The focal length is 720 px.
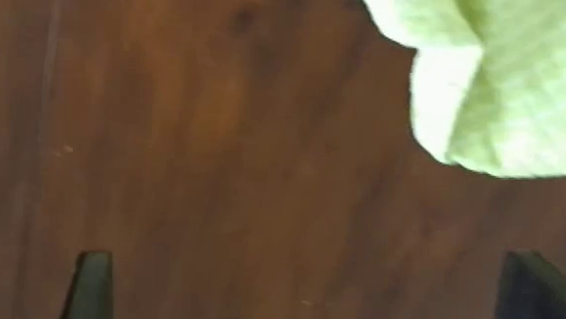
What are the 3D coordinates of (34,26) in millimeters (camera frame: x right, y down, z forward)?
(-126, -68, 356)

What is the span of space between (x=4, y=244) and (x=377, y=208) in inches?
9.11

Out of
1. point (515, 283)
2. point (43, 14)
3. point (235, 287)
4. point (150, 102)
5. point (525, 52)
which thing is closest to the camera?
point (515, 283)

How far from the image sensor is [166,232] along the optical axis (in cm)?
43.7

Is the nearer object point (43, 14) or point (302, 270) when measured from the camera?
point (43, 14)

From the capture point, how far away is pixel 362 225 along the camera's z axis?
0.439 m

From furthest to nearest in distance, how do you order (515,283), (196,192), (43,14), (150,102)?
(196,192) > (150,102) > (43,14) > (515,283)

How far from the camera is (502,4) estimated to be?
320 mm

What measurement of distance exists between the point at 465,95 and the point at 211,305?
0.745 ft

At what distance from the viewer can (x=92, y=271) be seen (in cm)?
13.9

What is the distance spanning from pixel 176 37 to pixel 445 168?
0.165m

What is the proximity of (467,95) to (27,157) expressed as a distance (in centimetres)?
23.7

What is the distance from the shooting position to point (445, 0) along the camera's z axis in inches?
12.03

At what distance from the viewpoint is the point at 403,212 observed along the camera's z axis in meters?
0.434

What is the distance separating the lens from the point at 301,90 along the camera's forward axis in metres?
0.385

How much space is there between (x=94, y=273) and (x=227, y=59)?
24.7cm

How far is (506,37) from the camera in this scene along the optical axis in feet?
1.060

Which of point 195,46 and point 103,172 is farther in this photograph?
point 103,172

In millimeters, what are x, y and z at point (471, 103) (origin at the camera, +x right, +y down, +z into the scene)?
(81, -24, 336)

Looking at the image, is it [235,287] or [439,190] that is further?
[235,287]

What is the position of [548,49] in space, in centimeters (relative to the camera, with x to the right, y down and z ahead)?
(10.8, -4.5, 32.3)

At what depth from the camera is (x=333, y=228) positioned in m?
0.439

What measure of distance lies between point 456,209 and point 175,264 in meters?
0.171
